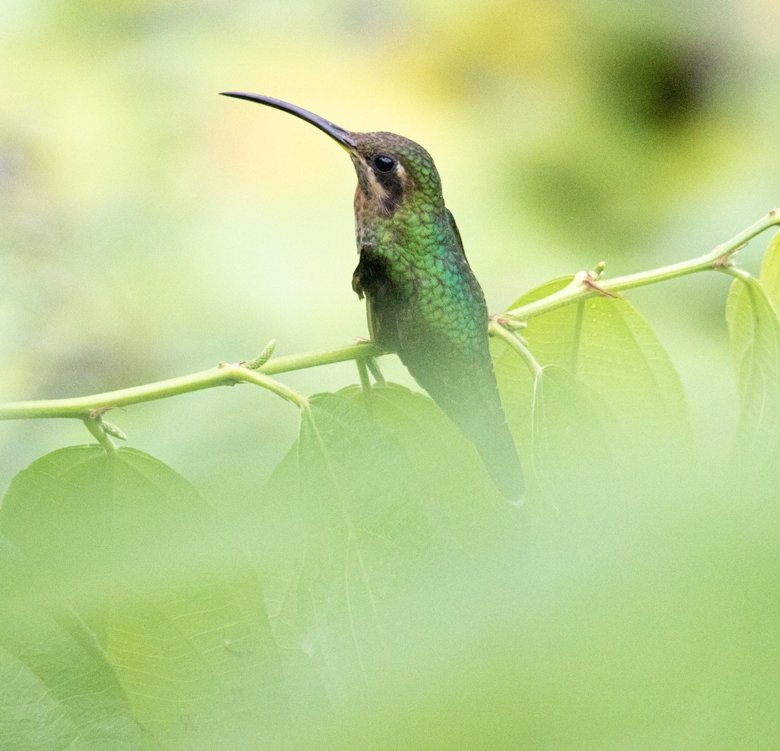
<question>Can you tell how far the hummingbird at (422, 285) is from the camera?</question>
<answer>37.1 cm</answer>
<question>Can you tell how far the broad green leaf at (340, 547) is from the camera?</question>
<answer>30.5 cm</answer>
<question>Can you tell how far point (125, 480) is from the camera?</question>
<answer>31.5 cm</answer>
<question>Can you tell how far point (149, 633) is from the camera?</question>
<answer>29.8 cm</answer>
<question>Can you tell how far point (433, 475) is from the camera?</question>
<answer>33.7 cm</answer>
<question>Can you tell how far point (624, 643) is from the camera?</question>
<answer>20.0 cm</answer>
